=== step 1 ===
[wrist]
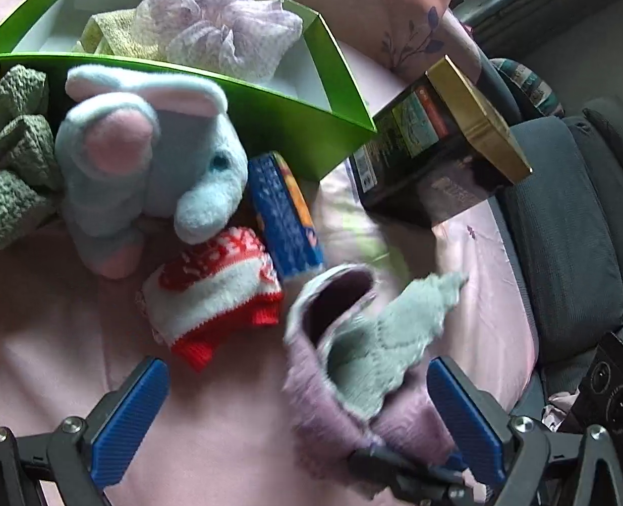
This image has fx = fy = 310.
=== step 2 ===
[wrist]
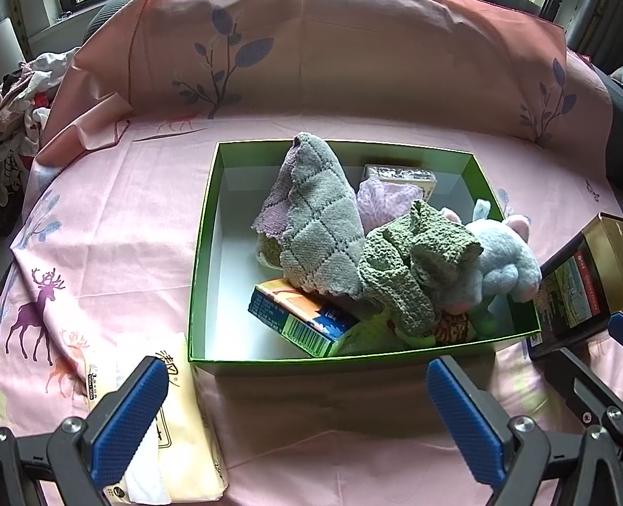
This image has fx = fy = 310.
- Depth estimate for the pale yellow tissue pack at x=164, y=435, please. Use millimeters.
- 163 mm
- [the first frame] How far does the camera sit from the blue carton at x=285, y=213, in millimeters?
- 164 mm
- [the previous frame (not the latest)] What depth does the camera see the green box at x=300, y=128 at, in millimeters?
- 195 mm
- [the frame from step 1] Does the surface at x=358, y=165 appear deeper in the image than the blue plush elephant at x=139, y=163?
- yes
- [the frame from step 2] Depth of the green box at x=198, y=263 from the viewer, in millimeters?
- 213 mm
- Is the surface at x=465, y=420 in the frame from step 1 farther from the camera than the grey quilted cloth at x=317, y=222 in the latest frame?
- no
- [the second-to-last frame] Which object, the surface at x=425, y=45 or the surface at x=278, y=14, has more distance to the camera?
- the surface at x=425, y=45
